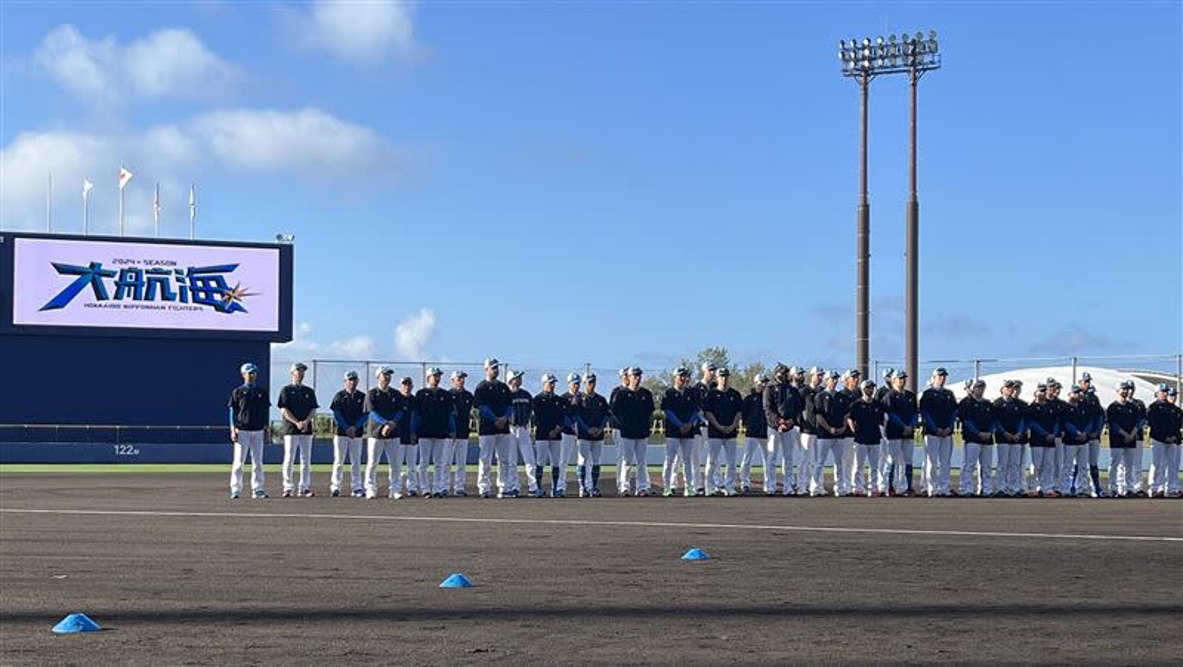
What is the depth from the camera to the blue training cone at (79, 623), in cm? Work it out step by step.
Opposite edges: (51, 629), (100, 625)
Real span across the view ≈ 31.7 cm
Apparent span = √((100 - 51)² + (629 - 625)²) = 49 px
Focal length ≈ 1570 px
Distance = focal length · real span / apparent span = 1570 · 31.7 / 49 = 1015.7 cm
